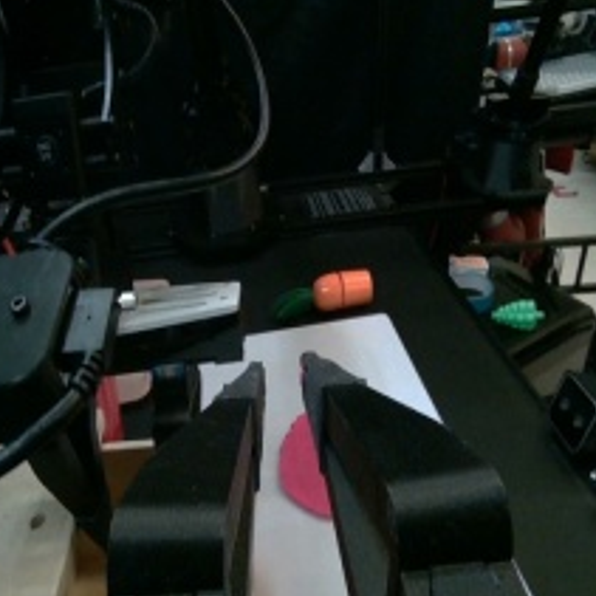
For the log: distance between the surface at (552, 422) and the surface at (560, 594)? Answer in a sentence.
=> It's about 13.8 centimeters.
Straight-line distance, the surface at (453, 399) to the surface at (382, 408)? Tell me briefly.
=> Just about 36.7 centimeters.
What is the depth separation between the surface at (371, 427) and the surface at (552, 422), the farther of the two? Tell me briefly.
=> Roughly 31.9 centimeters.
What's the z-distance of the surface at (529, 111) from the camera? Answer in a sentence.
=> That's 85.1 centimeters.
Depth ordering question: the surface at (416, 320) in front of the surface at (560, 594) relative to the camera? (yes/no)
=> no
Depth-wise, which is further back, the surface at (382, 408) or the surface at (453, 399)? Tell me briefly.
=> Looks like the surface at (453, 399).
